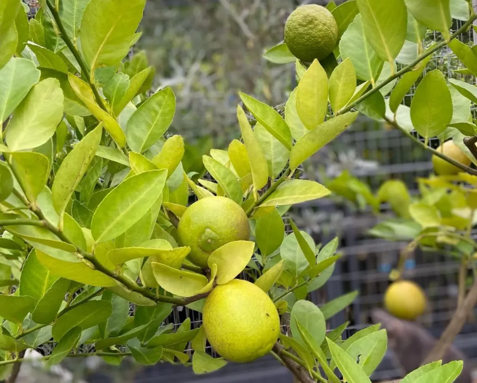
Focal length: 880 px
In terms of distance from the camera, by what margin does the yellow-green leaf at 312,96 exceed the green leaf at 74,169? Roughly is fine. 10 cm
The point at 230,184 and the point at 88,145: which of them is farther from the lens? the point at 230,184
Say the depth of the ripening yellow-green lemon at 241,321. Roughly is fine. 69 cm
Under 60 cm from the camera, the point at 342,22? (Y/N) N
Range to the point at 33,287? Roughly is fine. 76 cm
